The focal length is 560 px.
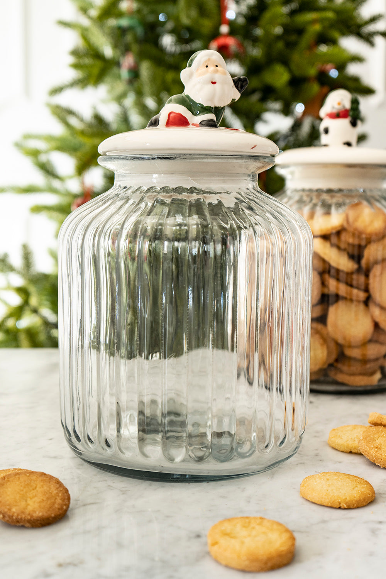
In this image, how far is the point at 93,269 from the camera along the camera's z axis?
1.43ft

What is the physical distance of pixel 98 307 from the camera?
17.0 inches

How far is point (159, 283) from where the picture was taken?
1.35 feet

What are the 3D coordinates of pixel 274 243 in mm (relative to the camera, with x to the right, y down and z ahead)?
(62, -35, 430)

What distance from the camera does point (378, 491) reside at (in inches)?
16.5

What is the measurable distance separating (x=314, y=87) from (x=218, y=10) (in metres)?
0.26

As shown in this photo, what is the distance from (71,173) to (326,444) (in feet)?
4.52

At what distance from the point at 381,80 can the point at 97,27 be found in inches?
52.3

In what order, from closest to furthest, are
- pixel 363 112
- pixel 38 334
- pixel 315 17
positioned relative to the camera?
pixel 315 17 → pixel 38 334 → pixel 363 112

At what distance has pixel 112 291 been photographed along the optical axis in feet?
1.39

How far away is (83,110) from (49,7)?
0.43m

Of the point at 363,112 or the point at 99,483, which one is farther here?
the point at 363,112

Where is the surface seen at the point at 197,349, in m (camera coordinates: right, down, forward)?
(0.00, 0.04, 0.41)

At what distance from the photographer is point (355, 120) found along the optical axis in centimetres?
64

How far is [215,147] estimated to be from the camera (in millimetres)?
395

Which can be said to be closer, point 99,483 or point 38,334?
point 99,483

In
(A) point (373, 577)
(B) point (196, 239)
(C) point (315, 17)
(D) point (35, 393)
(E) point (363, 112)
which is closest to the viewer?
(A) point (373, 577)

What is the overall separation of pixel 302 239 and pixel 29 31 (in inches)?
88.2

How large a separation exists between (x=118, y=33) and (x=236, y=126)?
0.40 m

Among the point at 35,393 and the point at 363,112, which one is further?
the point at 363,112

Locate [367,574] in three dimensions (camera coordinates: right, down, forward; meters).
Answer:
(0.10, 0.16, 0.31)

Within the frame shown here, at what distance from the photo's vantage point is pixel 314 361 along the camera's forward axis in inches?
25.0

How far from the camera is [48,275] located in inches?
55.7
